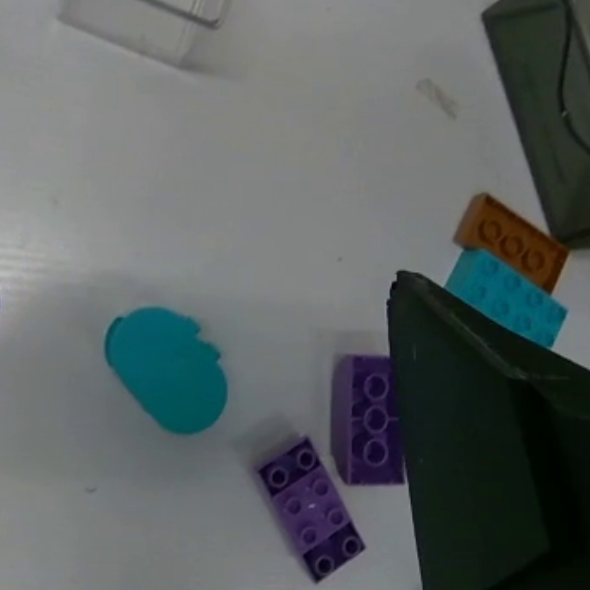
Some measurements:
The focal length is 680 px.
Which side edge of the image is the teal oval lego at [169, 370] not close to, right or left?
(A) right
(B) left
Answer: A
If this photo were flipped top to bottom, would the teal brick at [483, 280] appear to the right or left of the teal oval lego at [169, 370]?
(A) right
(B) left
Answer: A
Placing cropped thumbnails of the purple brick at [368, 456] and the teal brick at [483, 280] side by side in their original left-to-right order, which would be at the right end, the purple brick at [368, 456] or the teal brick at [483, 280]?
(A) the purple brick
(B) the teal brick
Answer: B
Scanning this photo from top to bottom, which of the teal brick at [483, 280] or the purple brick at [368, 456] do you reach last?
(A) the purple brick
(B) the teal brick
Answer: A
